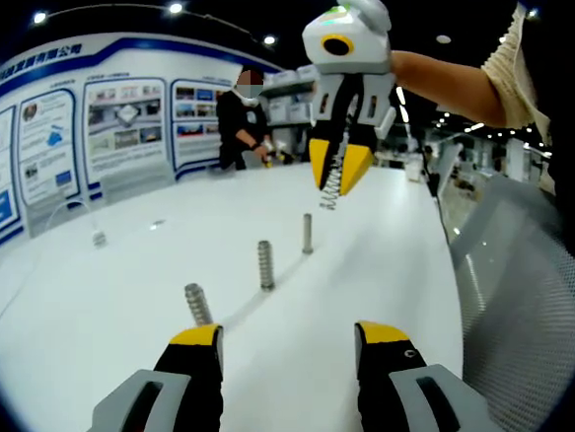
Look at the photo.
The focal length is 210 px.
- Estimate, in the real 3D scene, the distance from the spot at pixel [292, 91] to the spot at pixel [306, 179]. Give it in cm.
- 233.5 centimetres
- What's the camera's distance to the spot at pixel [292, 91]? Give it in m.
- 2.618 metres
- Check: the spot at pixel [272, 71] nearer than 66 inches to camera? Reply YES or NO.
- NO
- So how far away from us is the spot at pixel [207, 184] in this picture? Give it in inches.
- 36.2 inches
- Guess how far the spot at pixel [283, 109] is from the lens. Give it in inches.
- 104.0 inches
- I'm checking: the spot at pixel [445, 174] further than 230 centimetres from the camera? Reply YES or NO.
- NO
